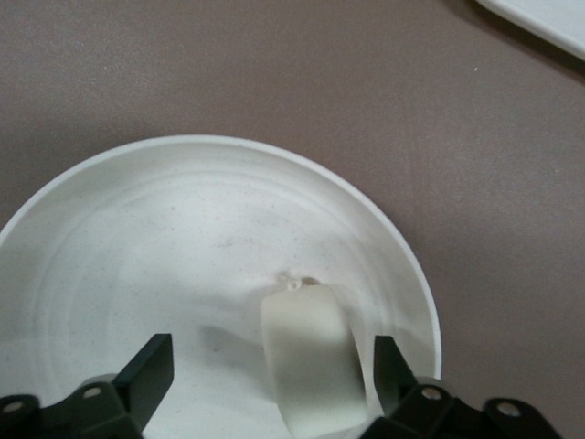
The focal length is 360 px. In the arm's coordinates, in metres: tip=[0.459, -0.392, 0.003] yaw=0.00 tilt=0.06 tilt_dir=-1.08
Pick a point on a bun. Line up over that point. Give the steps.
Bun: pixel (311, 358)
Where the gripper would land: (273, 357)
Gap right in the picture ≈ 0.016 m
Gap up in the picture ≈ 0.013 m
Picture right, in the arm's axes = (cos(yaw), sin(yaw)) = (cos(0.00), sin(0.00)) = (1.000, 0.000)
Picture up, in the arm's axes = (-sin(yaw), cos(yaw)) = (0.000, 1.000)
Move = gap right × picture right + gap up × picture up = 0.016 × (1.000, 0.000) + 0.013 × (0.000, 1.000) = (0.016, 0.013) m
Target = tip + move = (0.459, -0.392) + (0.016, 0.013) = (0.475, -0.379) m
Distance to move = √(0.016² + 0.013²) = 0.021 m
Lined up before moving (within 0.02 m)? 0.021 ≥ 0.02, so no
